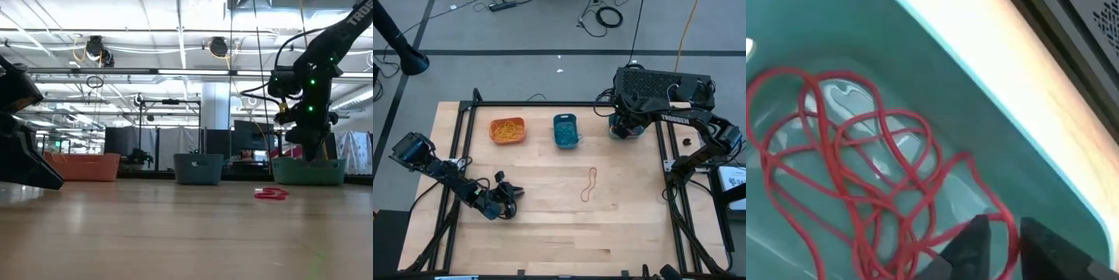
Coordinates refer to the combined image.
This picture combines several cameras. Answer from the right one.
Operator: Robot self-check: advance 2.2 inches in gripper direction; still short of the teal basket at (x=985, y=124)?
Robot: no
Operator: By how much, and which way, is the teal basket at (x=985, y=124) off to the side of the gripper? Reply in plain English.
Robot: Best guess: 0.3 inches to the left.
